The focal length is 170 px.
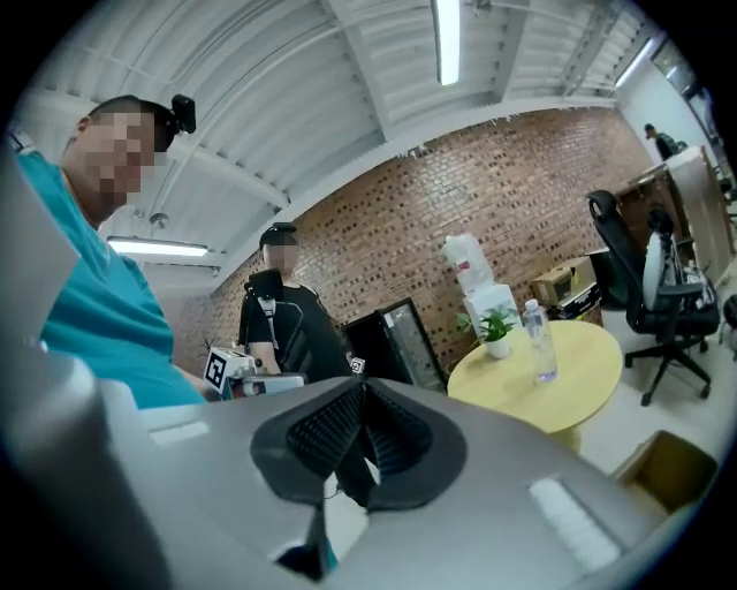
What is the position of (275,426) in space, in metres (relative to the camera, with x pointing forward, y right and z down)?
(0.049, -0.033, 0.050)

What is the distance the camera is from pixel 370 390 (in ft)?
0.310

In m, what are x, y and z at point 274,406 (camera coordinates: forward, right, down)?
(0.062, -0.041, 0.051)

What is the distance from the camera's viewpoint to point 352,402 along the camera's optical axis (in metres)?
0.089

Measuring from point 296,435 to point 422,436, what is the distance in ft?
0.158

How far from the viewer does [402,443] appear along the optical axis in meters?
0.065

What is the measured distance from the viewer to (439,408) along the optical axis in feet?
0.210

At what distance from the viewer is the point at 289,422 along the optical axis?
0.172 feet

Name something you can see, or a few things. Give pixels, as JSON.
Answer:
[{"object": "bottle", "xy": [539, 340]}]

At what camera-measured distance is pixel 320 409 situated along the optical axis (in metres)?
0.066

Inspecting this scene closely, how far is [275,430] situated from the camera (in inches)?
1.84

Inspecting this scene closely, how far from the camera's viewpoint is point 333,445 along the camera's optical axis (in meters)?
0.070
